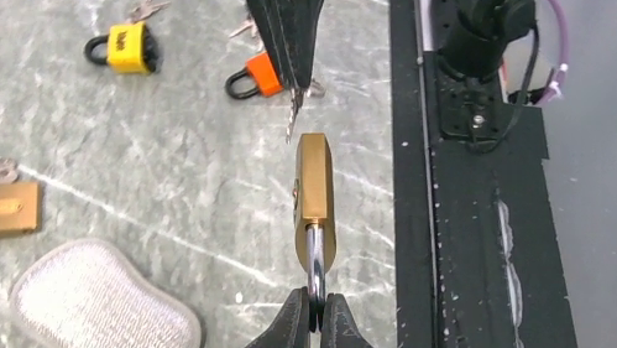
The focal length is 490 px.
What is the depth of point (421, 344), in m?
0.411
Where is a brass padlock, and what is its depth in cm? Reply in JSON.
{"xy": [314, 195], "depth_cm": 13.5}
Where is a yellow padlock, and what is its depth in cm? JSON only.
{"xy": [130, 46], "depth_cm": 46.6}
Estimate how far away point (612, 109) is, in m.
0.527
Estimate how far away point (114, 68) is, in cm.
47.6
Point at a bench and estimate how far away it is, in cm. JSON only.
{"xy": [135, 170], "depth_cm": 44.4}
